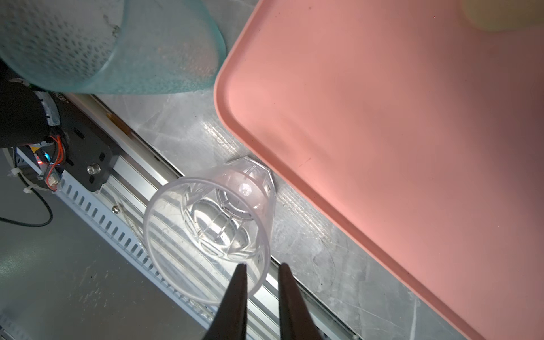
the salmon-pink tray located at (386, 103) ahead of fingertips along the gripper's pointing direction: 0.098 meters
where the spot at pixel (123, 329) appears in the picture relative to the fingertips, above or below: below
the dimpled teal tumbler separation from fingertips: 0.114 meters
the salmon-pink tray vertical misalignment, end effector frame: 0.061 meters up
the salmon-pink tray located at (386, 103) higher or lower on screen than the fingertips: higher
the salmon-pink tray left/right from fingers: 0.096 meters right
